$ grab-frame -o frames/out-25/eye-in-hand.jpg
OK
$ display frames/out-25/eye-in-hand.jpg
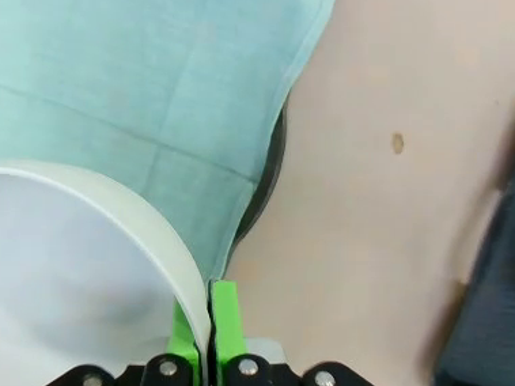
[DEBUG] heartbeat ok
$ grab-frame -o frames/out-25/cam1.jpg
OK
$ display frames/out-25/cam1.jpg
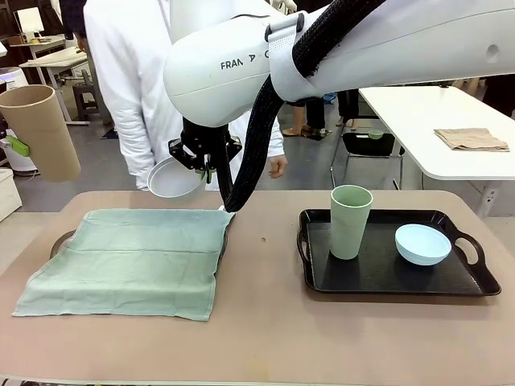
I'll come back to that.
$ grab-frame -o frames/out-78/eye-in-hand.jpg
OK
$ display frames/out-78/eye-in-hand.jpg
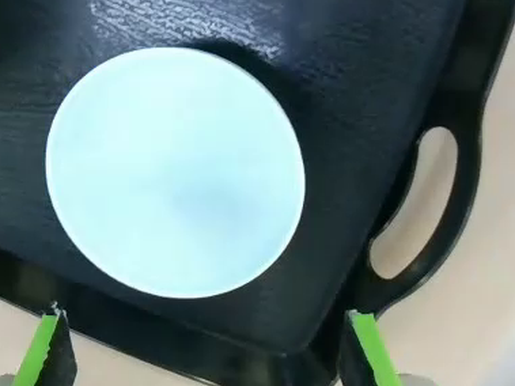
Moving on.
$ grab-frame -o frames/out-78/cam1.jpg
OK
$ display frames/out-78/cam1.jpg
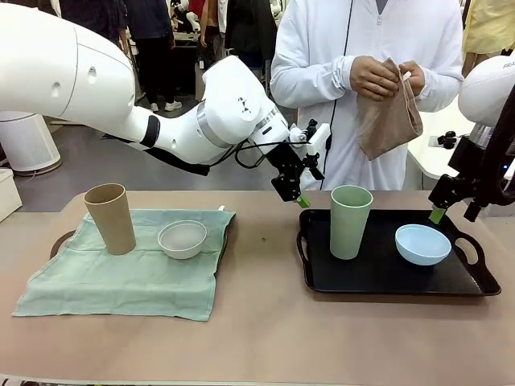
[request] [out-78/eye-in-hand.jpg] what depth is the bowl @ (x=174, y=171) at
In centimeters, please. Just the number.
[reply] 20.3
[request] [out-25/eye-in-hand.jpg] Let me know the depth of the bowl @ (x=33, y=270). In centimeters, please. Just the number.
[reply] 16.0
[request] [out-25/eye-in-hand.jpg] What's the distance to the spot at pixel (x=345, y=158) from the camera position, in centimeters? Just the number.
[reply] 38.7
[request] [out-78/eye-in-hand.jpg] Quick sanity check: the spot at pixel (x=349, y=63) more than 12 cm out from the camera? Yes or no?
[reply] Yes
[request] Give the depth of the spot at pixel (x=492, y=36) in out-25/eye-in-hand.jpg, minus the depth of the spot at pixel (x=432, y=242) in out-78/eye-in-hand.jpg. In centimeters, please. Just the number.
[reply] 14.5
